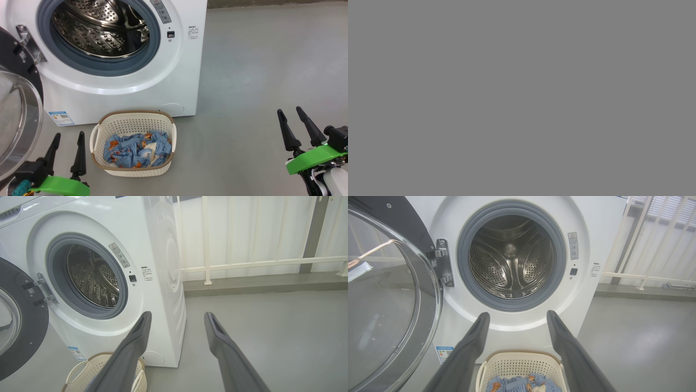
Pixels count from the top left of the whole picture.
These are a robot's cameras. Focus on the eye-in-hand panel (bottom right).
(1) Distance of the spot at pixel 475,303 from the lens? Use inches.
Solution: 18.5 in
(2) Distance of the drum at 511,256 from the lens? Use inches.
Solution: 29.1 in
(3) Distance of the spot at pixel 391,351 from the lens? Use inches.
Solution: 10.2 in
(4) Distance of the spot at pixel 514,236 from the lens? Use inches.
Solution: 26.8 in
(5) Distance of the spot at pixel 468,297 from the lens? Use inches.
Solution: 17.9 in
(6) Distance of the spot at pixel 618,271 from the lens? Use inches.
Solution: 58.6 in
